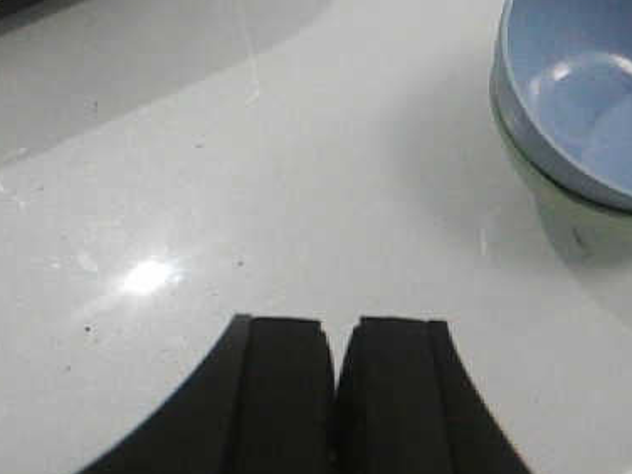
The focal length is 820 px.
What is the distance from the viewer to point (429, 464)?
85 millimetres

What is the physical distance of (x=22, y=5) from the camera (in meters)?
0.488

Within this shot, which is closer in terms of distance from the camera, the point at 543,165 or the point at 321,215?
the point at 543,165

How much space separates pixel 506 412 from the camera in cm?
35.4

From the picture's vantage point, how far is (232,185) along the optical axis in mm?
425

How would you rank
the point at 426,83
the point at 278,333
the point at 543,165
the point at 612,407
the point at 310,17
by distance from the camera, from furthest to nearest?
the point at 310,17 → the point at 426,83 → the point at 612,407 → the point at 543,165 → the point at 278,333

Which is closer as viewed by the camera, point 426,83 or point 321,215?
point 321,215

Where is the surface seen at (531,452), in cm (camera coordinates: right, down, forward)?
(8.9, 8.9, 34.4)

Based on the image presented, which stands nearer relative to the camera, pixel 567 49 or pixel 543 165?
pixel 543 165

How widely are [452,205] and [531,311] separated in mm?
65

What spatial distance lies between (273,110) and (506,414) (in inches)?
7.86

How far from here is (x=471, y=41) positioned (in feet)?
1.473

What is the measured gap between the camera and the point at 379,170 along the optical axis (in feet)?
1.369

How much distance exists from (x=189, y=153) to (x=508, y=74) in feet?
0.614

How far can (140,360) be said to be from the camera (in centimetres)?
38.8

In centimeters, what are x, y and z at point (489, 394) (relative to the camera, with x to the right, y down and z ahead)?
(7.5, 6.8, 35.8)

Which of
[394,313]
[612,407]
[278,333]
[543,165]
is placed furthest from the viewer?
[394,313]

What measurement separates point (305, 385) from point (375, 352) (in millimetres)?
12

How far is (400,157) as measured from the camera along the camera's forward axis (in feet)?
1.375

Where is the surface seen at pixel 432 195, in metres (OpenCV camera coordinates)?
(0.058, -0.020, 0.406)

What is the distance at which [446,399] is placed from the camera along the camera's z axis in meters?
0.097

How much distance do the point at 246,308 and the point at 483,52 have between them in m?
0.190

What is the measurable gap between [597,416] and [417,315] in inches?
3.40
